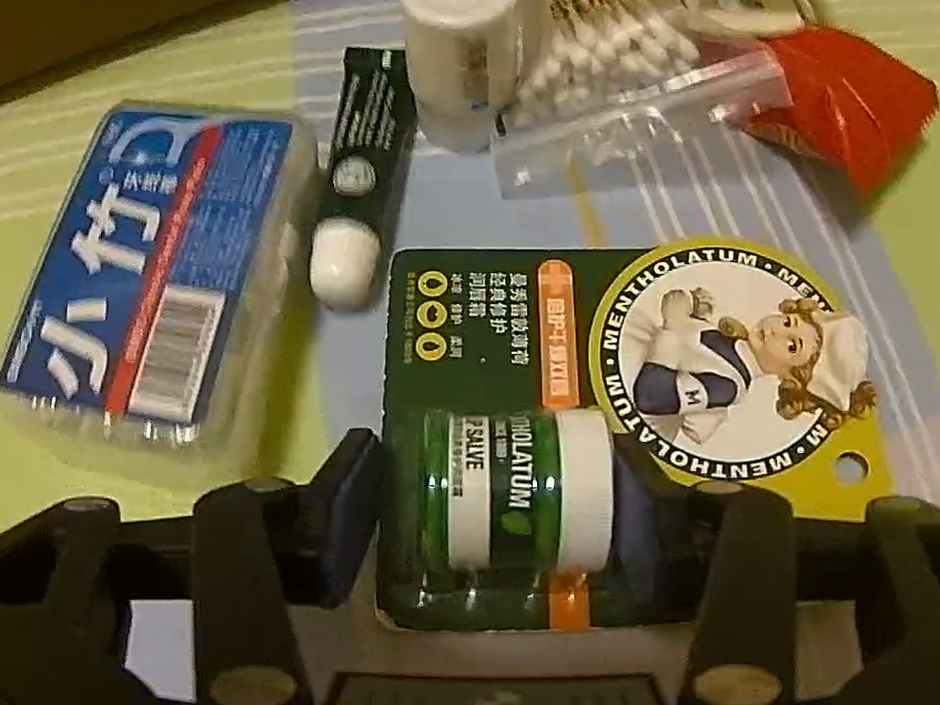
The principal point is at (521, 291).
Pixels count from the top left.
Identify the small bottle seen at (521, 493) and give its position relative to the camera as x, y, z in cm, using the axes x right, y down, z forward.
0.4, 3.9, 13.1
